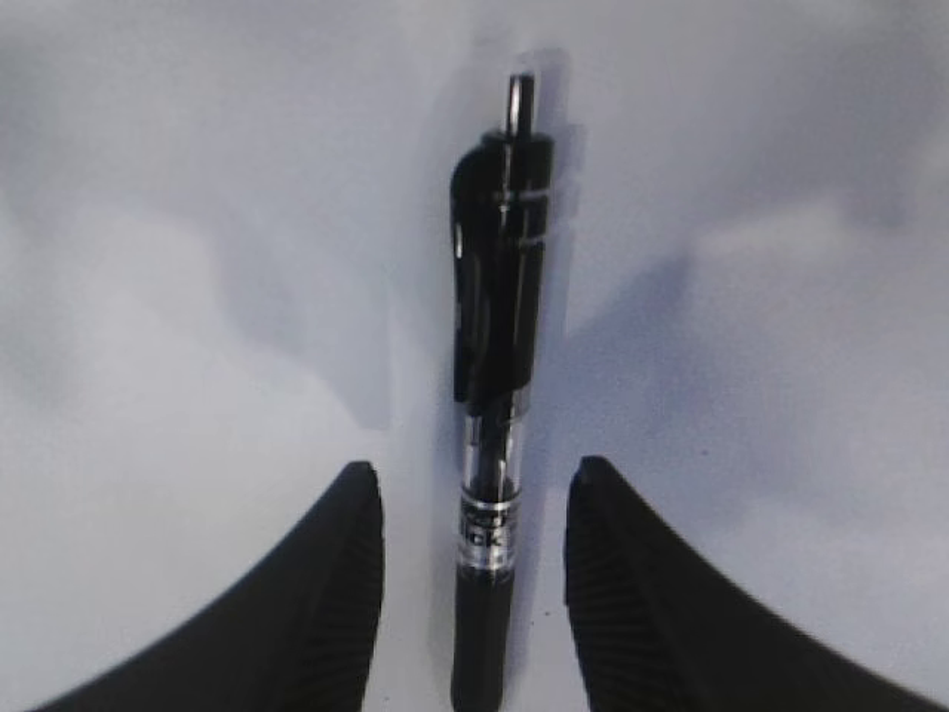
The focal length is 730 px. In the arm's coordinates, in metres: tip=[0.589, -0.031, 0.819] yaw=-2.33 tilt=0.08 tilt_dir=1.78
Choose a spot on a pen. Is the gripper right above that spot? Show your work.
Pen: pixel (497, 341)
Spot straight below the gripper: (472, 437)
Offset right in the image ≈ 0.004 m
Offset up in the image ≈ 0.019 m
Image right, in the arm's axes = (cos(yaw), sin(yaw)) = (cos(-2.33), sin(-2.33)) = (-0.688, -0.725)
Image up, in the arm's axes = (-sin(yaw), cos(yaw)) = (0.725, -0.688)
Move = offset right * image right + offset up * image up = 0.004 * (-0.688, -0.725) + 0.019 * (0.725, -0.688) = (0.011, -0.016) m
Target = tip + move = (0.589, -0.031) + (0.011, -0.016) = (0.600, -0.047) m
Distance to move = sqrt(0.011^2 + (-0.016)^2) = 0.019 m
Lined up (within 0.02 m)? 0.019 < 0.02, so yes
